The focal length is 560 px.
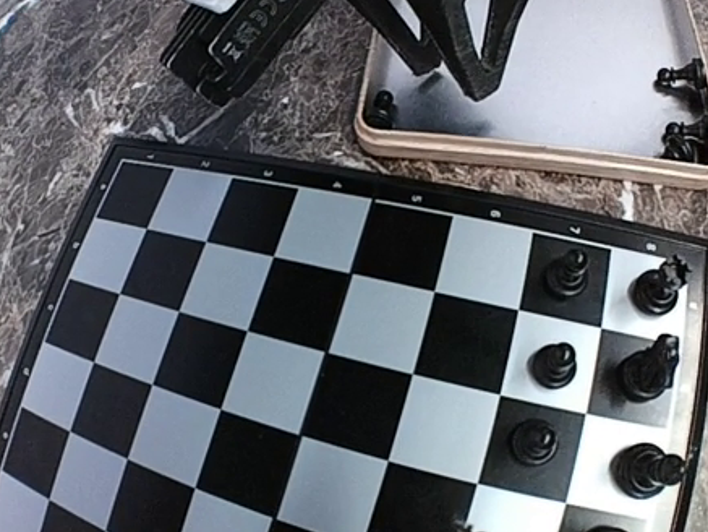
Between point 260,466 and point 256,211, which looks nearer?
point 260,466

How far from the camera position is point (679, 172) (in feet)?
0.686

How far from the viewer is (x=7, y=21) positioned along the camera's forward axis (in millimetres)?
360

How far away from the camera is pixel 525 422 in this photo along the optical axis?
17.5 centimetres

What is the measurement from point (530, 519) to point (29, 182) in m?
0.304

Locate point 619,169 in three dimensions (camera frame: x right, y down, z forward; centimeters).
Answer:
(11.3, -4.1, 21.7)

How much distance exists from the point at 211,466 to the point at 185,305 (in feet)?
0.214

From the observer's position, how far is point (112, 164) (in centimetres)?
25.3

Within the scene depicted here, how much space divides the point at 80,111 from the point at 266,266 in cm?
17.8

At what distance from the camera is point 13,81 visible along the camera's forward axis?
0.325 metres

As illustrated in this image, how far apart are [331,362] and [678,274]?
0.411 ft

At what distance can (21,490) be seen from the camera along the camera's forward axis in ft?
0.649

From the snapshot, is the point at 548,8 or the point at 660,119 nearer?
the point at 660,119

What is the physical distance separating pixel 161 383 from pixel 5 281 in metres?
0.130

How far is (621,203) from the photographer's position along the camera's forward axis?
0.723ft

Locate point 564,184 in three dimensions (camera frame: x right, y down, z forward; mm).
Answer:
(92, -35, 228)

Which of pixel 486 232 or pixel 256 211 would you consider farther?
pixel 256 211

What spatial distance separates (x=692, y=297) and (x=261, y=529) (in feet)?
0.589

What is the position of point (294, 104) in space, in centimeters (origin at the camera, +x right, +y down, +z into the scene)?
(-2.9, -8.0, 26.8)

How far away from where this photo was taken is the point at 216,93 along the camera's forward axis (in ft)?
0.544

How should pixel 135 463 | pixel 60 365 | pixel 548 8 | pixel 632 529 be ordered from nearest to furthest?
1. pixel 632 529
2. pixel 135 463
3. pixel 60 365
4. pixel 548 8

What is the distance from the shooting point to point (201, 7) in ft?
0.499

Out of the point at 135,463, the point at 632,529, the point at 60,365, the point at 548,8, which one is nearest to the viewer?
the point at 632,529
